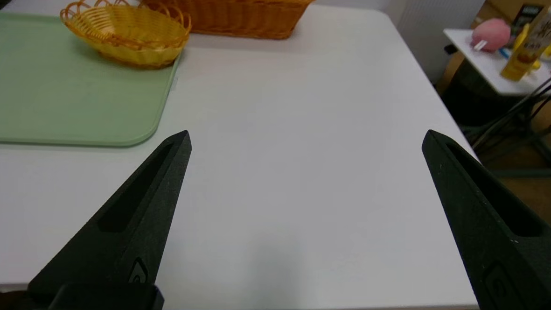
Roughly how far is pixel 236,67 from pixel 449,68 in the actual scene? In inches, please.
68.1 inches.
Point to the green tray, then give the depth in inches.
63,90, 15.3 inches
